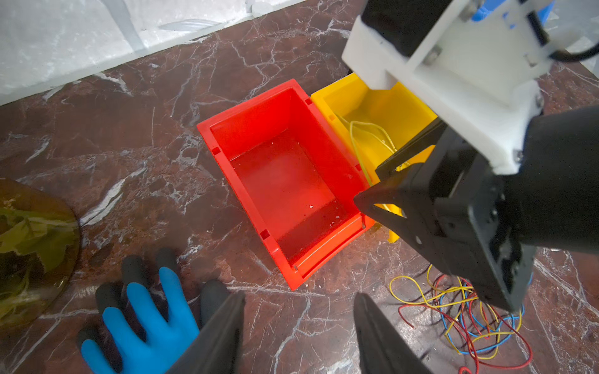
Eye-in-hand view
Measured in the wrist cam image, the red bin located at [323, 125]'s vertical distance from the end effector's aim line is 4.0 cm up.
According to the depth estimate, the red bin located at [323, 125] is 22.6 cm from the camera.
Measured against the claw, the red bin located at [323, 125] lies right.
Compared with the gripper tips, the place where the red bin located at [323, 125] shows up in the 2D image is higher.
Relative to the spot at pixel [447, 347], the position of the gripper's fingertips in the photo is higher.
